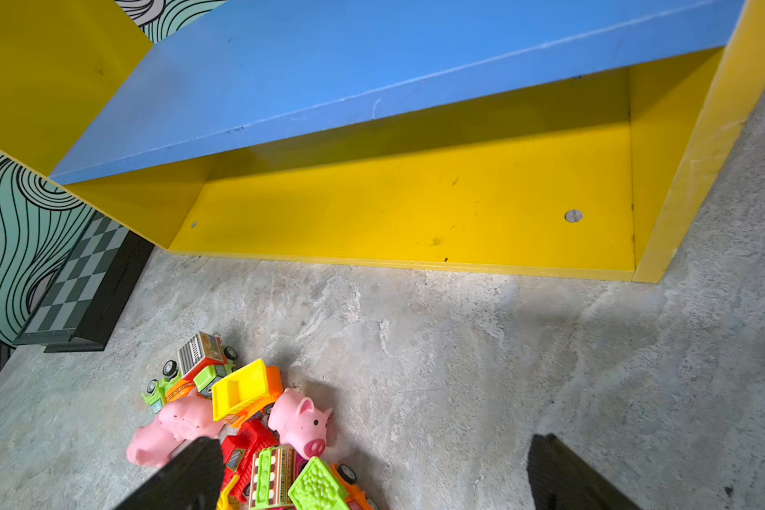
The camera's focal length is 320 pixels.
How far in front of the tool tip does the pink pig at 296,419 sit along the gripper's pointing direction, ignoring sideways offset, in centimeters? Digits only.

7.9

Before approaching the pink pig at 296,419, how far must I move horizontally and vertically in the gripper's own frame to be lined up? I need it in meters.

left by 0.047, down by 0.082

